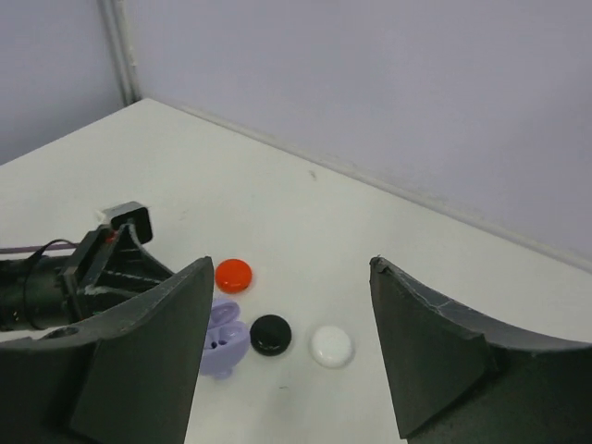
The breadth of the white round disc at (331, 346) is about 48 millimeters.
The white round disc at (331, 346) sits 404 millimeters from the camera.
